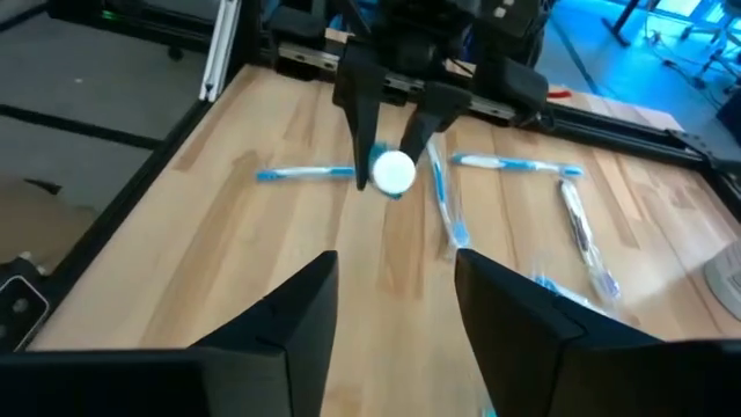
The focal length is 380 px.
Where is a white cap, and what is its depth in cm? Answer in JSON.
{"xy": [391, 169], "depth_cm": 19.8}
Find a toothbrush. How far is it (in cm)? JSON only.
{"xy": [475, 160], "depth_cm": 48.3}
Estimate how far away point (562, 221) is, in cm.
44.3
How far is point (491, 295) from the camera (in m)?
0.082
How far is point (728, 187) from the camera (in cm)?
54.3
